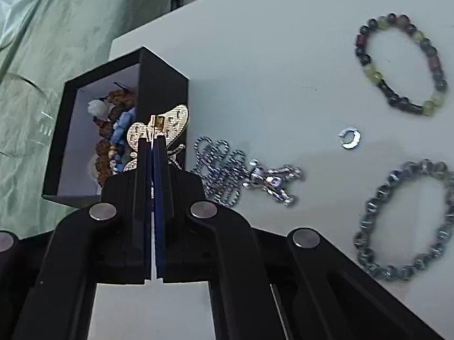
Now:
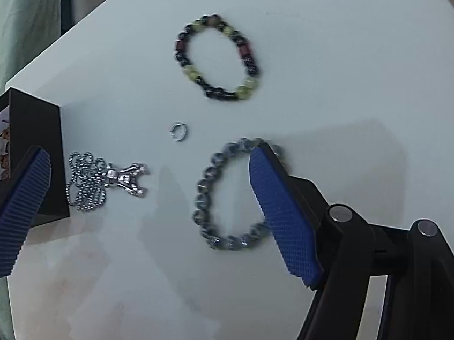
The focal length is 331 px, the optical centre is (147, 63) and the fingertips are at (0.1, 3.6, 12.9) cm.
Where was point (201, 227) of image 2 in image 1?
[361, 252]
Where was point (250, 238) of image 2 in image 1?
[411, 270]
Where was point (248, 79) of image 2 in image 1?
[436, 94]
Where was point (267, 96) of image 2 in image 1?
[452, 116]
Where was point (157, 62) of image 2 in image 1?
[319, 52]
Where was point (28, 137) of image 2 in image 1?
[153, 109]
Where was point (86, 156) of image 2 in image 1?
[220, 144]
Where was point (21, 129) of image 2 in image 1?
[146, 97]
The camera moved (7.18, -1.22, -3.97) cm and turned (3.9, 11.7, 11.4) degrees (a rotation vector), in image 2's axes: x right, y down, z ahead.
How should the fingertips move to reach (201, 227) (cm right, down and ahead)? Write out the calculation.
Match in image 1: (361, 252)
Lens distortion: too large to triangulate
Depth by eye ≈ 18.5 cm
Right of the camera ≈ 3.3 cm
Down from the camera ≈ 10.2 cm
From the fingertips = (right, down, depth) − fingertips = (3.3, 10.2, 18.5) − (0.1, 3.6, 12.9) = (3.2, 6.6, 5.6) cm
Between the fingers? no
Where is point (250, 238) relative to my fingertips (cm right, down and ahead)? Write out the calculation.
Match in image 1: (411, 270)
Lens distortion: too large to triangulate
Depth by eye ≈ 16.3 cm
Right of the camera ≈ 5.9 cm
Down from the camera ≈ 10.0 cm
From the fingertips = (right, down, depth) − fingertips = (5.9, 10.0, 16.3) − (0.1, 3.6, 12.9) = (5.8, 6.4, 3.4) cm
Between the fingers? no
